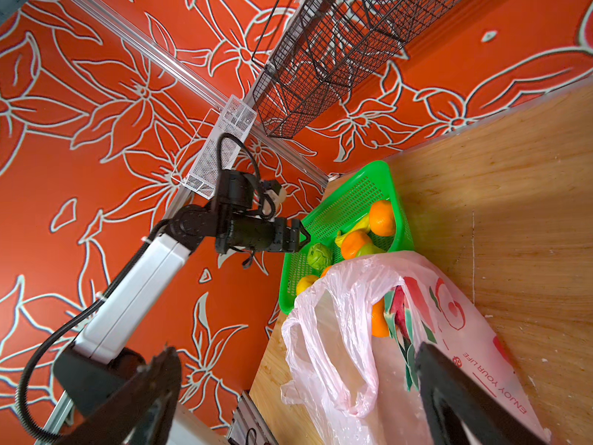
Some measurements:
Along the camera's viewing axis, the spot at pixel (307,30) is 48.5 cm out.
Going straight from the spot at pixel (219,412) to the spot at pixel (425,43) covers 99.8 cm.
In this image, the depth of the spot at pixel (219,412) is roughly 75.1 cm.
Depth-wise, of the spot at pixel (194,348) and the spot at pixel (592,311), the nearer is the spot at pixel (592,311).
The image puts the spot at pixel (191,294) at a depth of 73.7 cm.
